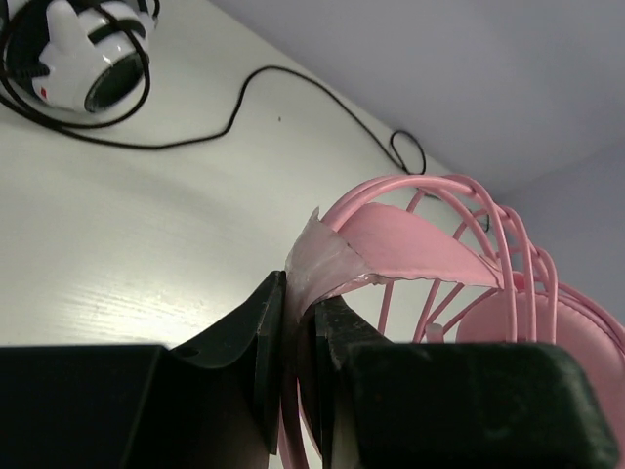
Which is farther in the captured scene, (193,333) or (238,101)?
(238,101)

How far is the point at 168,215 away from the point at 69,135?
0.326 feet

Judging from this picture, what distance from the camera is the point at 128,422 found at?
1.26 inches

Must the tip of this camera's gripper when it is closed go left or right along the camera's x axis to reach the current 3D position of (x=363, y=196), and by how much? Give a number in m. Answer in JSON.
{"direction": "right", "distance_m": 0.026}

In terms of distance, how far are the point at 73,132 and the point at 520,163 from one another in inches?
30.99

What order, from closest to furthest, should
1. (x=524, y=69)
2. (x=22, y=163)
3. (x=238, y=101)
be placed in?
(x=22, y=163)
(x=238, y=101)
(x=524, y=69)

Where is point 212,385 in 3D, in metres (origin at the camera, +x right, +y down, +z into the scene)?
(-0.013, 0.018, 0.047)

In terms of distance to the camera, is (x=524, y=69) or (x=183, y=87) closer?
(x=183, y=87)

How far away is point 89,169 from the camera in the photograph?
312 millimetres

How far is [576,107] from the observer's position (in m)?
0.654

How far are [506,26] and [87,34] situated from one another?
525 mm

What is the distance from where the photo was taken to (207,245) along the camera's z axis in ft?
1.175

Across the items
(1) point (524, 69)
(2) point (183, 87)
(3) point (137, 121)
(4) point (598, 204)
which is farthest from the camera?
(4) point (598, 204)

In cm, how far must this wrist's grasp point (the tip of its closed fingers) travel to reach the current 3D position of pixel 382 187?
5.4

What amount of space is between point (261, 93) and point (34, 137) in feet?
0.878

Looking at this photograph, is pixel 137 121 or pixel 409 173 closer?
pixel 137 121

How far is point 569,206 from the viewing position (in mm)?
758

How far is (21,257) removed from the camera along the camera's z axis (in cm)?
26.1

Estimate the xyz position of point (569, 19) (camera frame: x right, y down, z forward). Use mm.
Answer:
(348, -302, 517)

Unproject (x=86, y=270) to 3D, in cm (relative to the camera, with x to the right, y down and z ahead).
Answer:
(-17.1, 2.3, 28.4)

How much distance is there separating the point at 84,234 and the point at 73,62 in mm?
122

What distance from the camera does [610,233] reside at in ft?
2.266

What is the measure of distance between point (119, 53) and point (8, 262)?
0.164m

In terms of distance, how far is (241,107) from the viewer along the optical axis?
0.455 metres

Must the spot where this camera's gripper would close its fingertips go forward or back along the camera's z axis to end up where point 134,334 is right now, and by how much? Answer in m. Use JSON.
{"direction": "forward", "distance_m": 0.140}

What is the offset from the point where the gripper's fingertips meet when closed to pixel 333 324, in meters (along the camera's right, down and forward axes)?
(0.010, 0.004, -0.057)

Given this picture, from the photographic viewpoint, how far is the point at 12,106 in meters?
0.286
